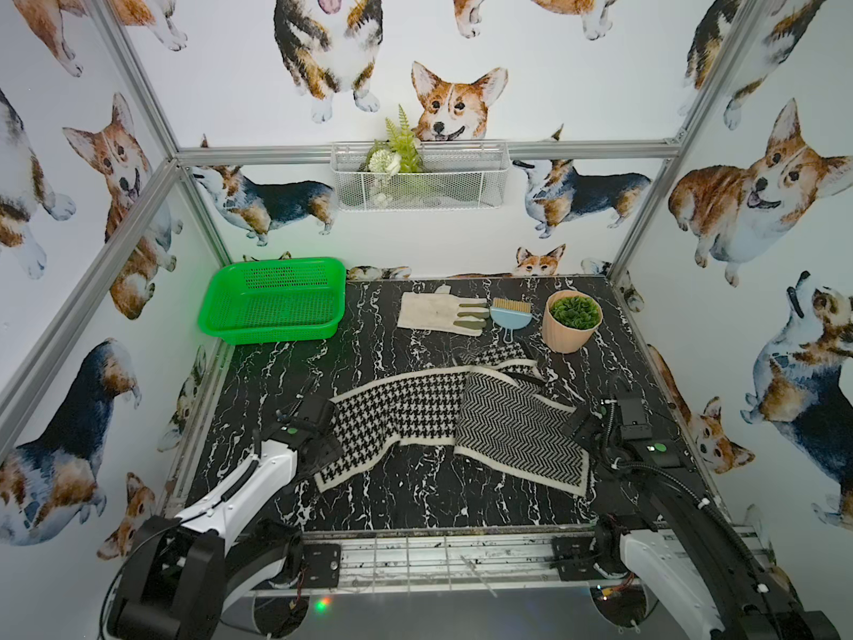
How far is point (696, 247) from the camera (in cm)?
94.2
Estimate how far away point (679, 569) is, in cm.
56.2
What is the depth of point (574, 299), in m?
1.036
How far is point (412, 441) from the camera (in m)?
0.910
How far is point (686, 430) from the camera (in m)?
0.975
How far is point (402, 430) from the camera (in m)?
0.926
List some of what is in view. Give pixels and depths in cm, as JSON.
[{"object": "artificial fern and white flowers", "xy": [397, 157], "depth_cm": 82.8}, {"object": "green plastic basket", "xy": [243, 301], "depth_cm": 118.5}]
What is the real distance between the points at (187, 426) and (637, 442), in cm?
98.2
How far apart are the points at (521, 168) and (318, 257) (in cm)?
61.6
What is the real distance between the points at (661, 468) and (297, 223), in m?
0.991
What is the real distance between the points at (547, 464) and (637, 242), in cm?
70.7
